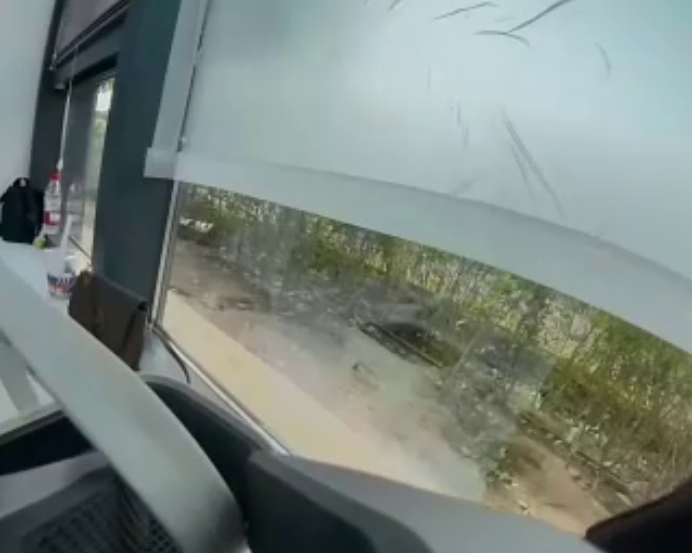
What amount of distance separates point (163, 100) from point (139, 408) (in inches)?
21.63

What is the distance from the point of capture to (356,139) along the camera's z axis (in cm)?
35.1

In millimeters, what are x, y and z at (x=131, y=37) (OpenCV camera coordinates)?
(-299, -397, 381)

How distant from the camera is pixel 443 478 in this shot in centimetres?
33.7

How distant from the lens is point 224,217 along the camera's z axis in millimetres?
475

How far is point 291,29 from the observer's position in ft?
1.241

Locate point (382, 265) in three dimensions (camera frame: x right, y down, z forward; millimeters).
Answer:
(39, -11, 365)

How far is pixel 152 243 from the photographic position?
52.2cm

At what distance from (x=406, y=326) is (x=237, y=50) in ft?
1.464

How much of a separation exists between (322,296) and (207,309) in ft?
0.752

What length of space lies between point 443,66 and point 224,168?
31.1cm

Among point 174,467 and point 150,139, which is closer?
point 174,467

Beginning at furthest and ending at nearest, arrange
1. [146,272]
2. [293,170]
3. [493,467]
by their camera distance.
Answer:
[146,272]
[293,170]
[493,467]

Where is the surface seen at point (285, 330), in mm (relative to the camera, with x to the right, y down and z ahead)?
(-79, 73, 437)

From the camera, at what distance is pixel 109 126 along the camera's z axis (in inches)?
16.46

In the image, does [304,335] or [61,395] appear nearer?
[61,395]

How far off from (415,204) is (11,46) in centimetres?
143.6

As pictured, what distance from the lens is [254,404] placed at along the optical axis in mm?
464

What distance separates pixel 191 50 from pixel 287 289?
439mm

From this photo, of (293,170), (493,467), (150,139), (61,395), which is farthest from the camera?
(150,139)

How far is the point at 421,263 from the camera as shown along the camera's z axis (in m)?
0.344

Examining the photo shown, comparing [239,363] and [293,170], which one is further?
[239,363]

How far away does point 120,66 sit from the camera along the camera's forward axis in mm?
399
